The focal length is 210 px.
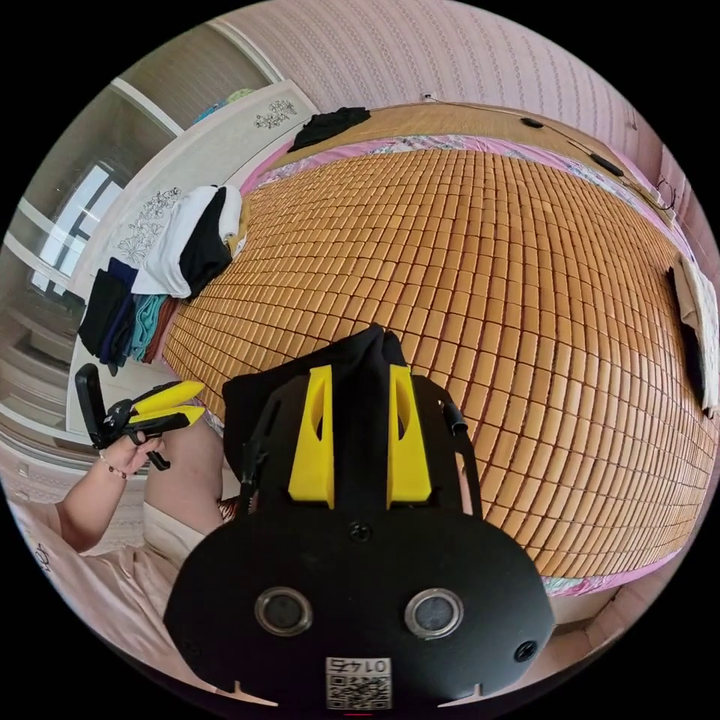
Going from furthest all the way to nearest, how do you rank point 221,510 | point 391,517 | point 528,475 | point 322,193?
1. point 322,193
2. point 221,510
3. point 528,475
4. point 391,517

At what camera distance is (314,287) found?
325 mm

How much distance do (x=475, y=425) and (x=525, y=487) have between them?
3.55 inches

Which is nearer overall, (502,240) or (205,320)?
(502,240)

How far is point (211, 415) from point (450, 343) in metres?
0.429

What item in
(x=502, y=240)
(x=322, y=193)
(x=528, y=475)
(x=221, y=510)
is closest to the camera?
(x=528, y=475)

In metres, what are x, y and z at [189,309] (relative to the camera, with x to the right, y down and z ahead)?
(-0.535, -0.178, 0.507)

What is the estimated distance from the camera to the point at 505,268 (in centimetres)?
22.8

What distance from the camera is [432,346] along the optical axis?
0.778ft

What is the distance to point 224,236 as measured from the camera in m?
0.418

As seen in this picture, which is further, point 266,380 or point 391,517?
point 266,380

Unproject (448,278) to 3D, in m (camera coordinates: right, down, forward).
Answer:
(0.118, -0.120, 0.255)

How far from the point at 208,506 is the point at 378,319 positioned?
44.3 centimetres

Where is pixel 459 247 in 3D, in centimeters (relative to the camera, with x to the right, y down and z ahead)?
(14.5, -17.7, 26.3)

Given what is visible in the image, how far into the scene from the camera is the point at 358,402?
22.9 centimetres

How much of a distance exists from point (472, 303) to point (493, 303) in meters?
0.027

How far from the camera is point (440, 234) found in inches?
10.99

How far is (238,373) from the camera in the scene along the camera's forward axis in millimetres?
333

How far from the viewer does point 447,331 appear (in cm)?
23.5

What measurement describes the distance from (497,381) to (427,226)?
266 millimetres

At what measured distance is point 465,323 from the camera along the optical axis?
230mm

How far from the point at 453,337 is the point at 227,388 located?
356 mm

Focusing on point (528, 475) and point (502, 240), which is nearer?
point (528, 475)
